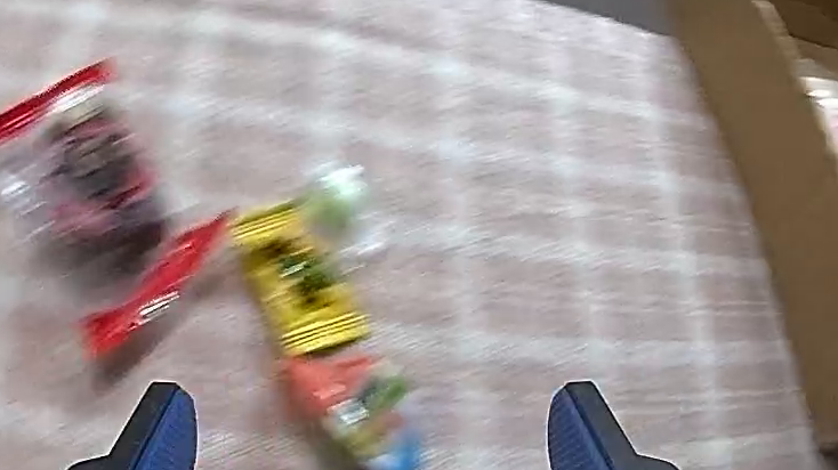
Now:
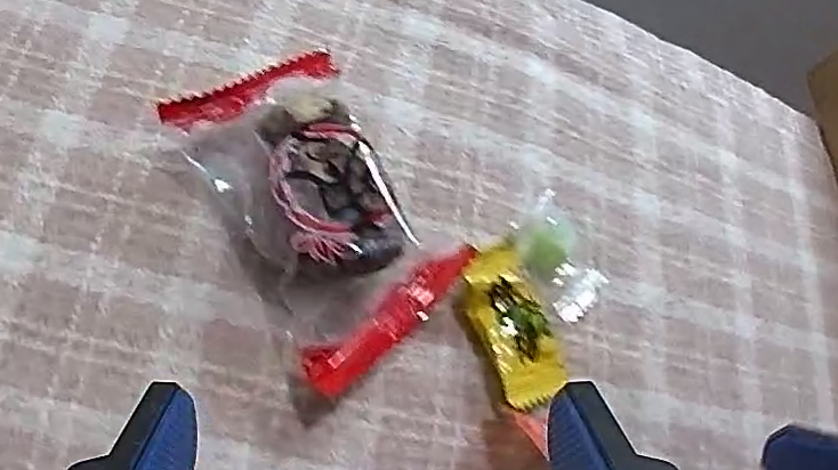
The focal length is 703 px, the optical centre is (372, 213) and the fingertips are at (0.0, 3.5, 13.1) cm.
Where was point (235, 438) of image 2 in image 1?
[46, 403]
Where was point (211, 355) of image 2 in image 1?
[22, 335]
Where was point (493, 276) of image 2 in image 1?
[269, 236]
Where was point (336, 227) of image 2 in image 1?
[88, 211]
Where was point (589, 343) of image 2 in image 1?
[387, 288]
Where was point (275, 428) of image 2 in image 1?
[78, 392]
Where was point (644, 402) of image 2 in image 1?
[458, 340]
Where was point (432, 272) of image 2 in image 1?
[198, 239]
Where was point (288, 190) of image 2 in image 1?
[52, 186]
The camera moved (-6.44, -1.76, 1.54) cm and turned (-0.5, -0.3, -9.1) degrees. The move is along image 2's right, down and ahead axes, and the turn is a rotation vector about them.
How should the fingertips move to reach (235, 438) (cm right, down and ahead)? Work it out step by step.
In image 1: (46, 403)
Lens distortion: too large to triangulate
Estimated depth ≈ 16.1 cm
Right of the camera ≈ -3.3 cm
Down from the camera ≈ 5.4 cm
From the fingertips = (right, down, depth) − fingertips = (-3.3, 5.4, 16.1) − (0.0, 3.5, 13.1) = (-3.3, 1.9, 3.0) cm
Is that point where the fingertips would close? no
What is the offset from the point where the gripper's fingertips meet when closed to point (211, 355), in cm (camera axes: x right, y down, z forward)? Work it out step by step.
In image 1: (22, 335)
Lens distortion: too large to triangulate
Estimated depth ≈ 16.8 cm
Right of the camera ≈ -4.0 cm
Down from the camera ≈ 3.5 cm
From the fingertips = (right, down, depth) − fingertips = (-4.0, 3.5, 16.8) − (0.0, 3.5, 13.1) = (-4.0, 0.0, 3.7) cm
Is that point where the fingertips would close? no
